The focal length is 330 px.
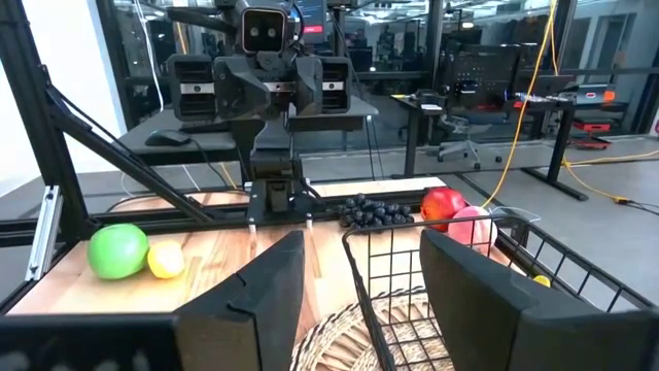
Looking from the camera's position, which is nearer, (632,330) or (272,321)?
(632,330)

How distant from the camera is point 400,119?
12.401ft

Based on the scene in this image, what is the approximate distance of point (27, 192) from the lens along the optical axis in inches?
115.47

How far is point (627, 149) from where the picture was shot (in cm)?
374.3

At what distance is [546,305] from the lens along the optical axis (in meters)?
0.059

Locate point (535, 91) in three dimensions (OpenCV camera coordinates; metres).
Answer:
(1.475, -0.699, 2.437)

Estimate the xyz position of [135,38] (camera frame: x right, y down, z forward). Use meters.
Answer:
(-1.991, -1.455, 3.254)

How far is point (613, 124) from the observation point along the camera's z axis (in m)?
4.225

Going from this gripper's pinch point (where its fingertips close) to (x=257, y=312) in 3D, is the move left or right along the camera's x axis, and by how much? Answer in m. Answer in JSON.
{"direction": "left", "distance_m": 0.024}

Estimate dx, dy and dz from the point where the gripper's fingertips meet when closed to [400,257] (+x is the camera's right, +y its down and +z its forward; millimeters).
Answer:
(92, 96, 424)

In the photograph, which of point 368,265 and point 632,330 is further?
point 368,265

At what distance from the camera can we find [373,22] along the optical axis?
3459 millimetres

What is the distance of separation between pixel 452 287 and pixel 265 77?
0.294 m

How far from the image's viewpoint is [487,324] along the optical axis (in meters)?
0.068

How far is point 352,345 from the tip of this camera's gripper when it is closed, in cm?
31.2

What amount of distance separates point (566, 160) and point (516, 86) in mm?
1759

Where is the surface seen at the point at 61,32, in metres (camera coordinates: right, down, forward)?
(-2.308, -1.284, 2.754)

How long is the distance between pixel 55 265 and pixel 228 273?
0.284 metres

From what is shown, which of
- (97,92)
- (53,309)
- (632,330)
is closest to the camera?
(632,330)

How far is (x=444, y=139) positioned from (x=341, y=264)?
11.162 ft

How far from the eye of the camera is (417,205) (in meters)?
0.673

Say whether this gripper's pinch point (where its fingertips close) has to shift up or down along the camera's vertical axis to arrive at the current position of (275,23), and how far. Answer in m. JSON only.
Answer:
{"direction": "up", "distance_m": 0.181}

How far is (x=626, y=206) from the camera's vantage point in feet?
8.368

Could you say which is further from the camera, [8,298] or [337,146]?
[337,146]

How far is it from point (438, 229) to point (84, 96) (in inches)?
140.37

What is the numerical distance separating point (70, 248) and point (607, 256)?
251.4cm

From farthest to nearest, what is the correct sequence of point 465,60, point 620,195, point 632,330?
point 620,195, point 465,60, point 632,330
